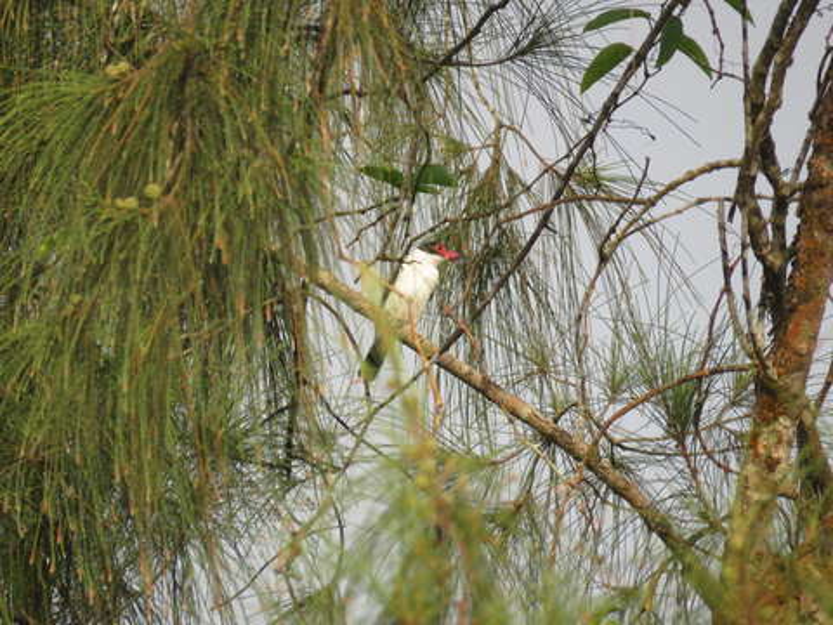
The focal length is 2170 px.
(1) The green leaf at (615, 18) — depth?
A. 1.3 m B. 0.6 m C. 2.9 m
Solution: C.
(2) The thick branch at (544, 431) — depth?
A. 3.0 m B. 6.2 m C. 1.5 m D. 0.7 m
Solution: A.
